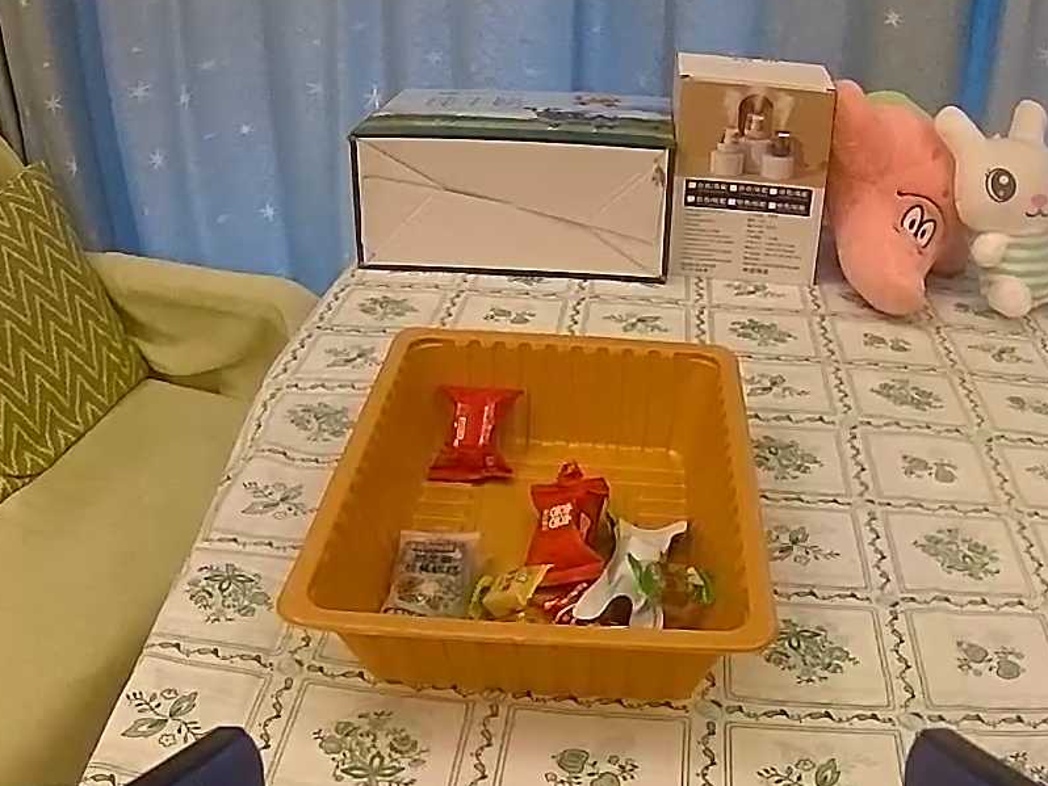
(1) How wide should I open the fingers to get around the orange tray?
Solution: approximately 21cm
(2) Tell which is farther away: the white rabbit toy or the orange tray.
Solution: the white rabbit toy
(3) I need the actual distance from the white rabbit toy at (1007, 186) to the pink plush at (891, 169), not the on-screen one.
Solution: approximately 11cm
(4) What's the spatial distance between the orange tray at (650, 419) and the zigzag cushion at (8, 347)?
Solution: approximately 95cm
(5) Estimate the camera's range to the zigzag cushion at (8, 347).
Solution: approximately 112cm
